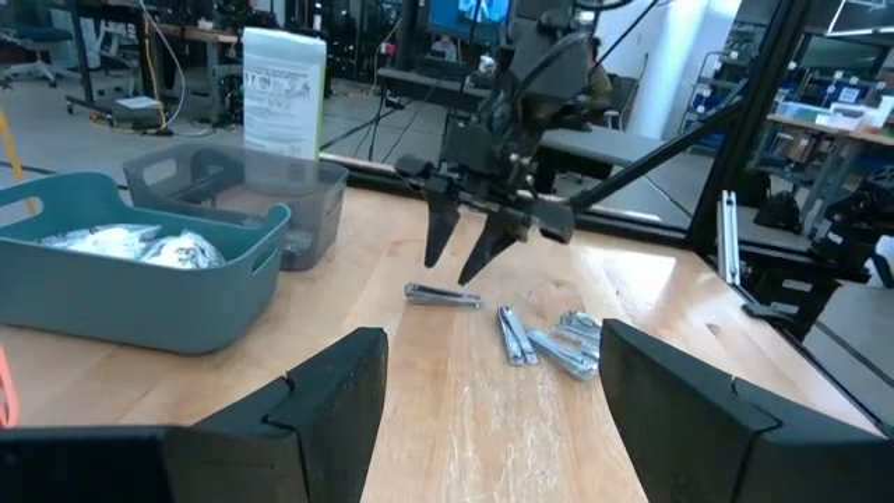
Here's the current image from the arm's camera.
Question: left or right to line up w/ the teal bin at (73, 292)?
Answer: Going by the photo, left.

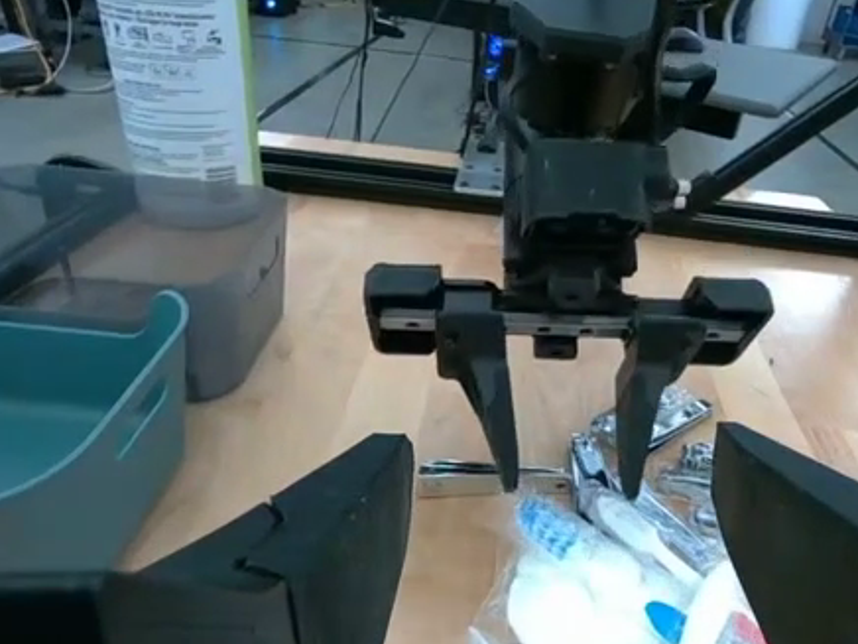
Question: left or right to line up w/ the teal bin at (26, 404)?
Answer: Going by the photo, left.

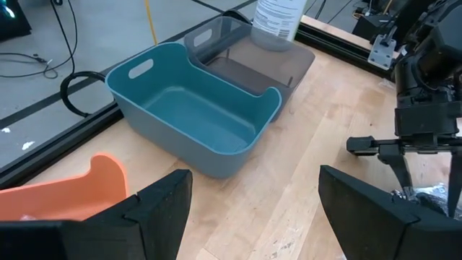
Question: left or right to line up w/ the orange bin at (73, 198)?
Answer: Going by the photo, left.

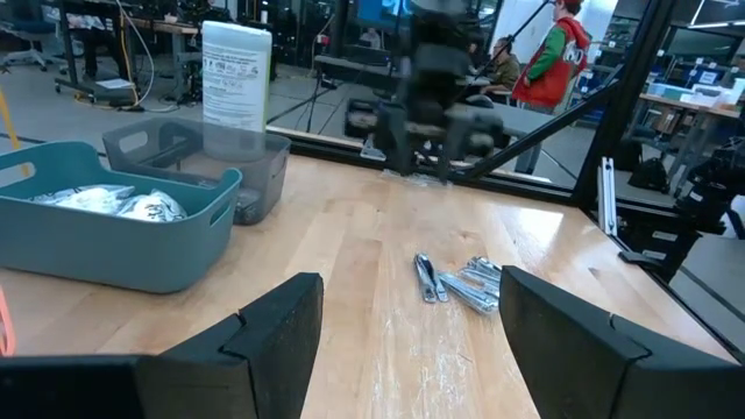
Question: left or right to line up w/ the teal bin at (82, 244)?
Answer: Going by the photo, left.

